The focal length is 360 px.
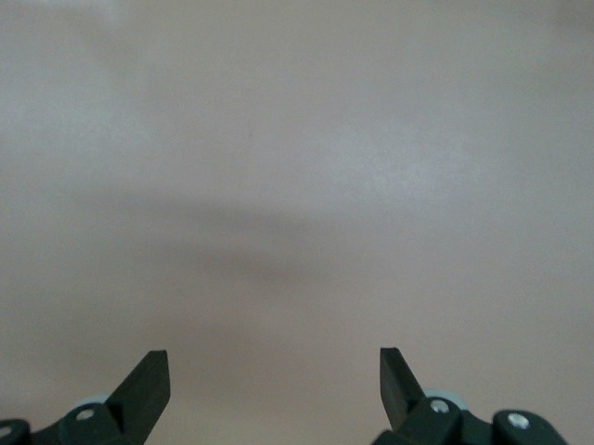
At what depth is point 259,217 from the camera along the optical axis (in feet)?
2.003

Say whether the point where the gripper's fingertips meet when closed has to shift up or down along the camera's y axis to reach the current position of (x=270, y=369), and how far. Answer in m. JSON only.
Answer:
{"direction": "down", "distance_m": 0.197}

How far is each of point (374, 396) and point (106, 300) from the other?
1.663 feet

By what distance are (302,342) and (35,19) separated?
721 millimetres

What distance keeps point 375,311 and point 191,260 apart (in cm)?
32.8

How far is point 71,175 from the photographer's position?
63.1 cm

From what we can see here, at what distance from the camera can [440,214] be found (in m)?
0.585

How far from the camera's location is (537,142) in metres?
0.561

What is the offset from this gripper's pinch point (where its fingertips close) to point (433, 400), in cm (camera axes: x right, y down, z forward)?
(5.2, -0.6, -5.6)

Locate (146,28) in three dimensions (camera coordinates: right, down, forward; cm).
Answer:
(-25.7, -33.0, 59.8)

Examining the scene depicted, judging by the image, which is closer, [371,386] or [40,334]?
[371,386]

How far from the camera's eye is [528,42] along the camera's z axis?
1.805 feet

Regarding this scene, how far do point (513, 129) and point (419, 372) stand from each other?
0.428 metres

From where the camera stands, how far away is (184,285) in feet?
2.072

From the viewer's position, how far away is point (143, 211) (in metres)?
0.626

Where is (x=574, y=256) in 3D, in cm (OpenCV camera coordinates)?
(44.2, 5.2, 57.2)

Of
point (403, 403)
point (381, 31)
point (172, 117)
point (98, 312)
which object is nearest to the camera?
point (403, 403)

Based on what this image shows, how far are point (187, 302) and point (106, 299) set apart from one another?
0.151 metres

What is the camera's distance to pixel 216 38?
59.0 cm

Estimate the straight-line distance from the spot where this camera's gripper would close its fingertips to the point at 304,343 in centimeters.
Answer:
48.3

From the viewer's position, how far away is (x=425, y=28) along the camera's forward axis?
561mm

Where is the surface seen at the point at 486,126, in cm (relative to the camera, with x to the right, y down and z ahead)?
(29.8, -15.5, 56.6)

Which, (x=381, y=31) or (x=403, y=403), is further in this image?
(x=381, y=31)

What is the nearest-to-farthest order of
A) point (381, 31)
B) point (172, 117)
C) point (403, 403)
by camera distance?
point (403, 403) < point (381, 31) < point (172, 117)

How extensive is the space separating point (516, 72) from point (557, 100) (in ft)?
0.251

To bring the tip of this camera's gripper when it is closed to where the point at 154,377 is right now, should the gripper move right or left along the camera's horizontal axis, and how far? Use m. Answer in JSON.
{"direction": "left", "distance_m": 0.044}
